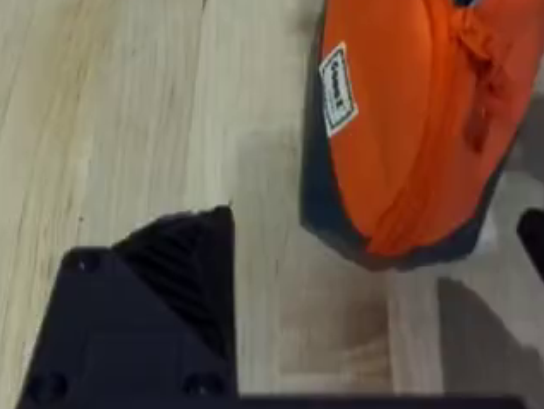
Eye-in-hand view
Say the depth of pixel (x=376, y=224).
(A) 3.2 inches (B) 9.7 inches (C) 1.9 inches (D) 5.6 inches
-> B
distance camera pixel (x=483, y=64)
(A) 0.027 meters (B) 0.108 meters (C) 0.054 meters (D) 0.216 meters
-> D
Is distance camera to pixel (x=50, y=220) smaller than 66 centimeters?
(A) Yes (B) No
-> A
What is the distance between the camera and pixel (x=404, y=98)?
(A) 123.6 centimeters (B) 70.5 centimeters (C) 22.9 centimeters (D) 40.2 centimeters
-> C
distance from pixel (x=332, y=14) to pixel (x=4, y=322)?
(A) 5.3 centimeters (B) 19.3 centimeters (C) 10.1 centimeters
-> B
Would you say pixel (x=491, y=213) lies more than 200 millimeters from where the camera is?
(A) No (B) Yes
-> B
